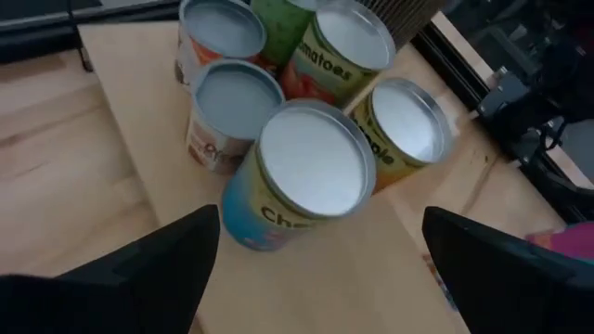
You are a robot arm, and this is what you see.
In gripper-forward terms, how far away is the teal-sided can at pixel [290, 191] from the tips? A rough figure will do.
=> 3 cm.
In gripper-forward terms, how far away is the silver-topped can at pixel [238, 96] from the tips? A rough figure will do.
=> 11 cm.
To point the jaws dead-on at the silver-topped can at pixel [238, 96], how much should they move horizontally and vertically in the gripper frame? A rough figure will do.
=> Left by 5 cm, then up by 3 cm.
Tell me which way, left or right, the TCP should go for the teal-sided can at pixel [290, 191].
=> Left.
